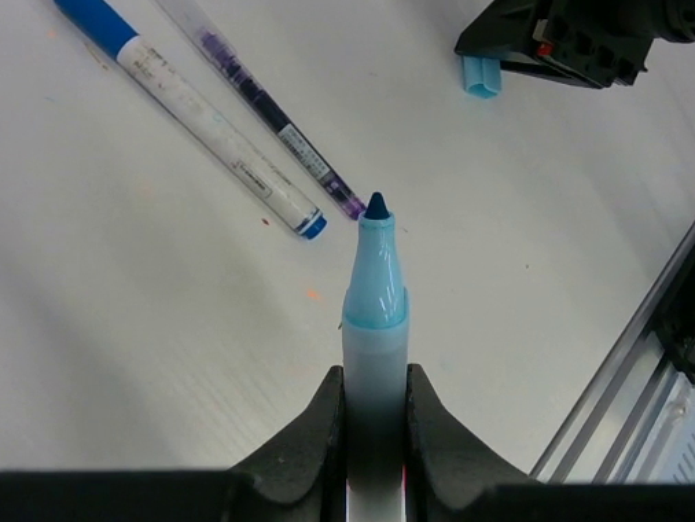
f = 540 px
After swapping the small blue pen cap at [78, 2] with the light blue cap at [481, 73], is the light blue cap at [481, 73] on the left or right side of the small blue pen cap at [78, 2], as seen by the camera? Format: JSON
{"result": "left"}
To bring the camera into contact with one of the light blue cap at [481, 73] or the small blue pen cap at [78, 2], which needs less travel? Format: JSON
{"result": "the small blue pen cap"}
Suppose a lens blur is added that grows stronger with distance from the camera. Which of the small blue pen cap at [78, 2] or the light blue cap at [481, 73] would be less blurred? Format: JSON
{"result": "the small blue pen cap"}
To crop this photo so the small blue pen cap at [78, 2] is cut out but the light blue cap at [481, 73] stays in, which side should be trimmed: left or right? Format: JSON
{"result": "left"}
